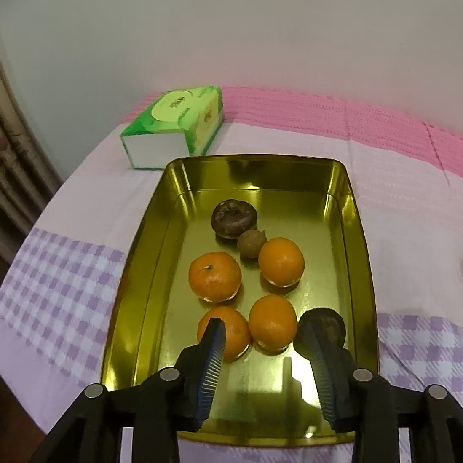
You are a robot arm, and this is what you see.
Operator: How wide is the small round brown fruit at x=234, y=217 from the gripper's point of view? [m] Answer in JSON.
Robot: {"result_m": 0.042}
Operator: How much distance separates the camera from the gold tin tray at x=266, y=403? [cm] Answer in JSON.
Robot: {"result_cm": 17.1}
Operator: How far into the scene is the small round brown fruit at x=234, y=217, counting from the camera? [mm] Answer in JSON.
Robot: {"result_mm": 230}
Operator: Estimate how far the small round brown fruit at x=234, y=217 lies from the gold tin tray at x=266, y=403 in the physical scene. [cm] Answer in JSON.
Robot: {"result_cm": 15.9}
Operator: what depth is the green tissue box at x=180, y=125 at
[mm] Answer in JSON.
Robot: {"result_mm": 254}
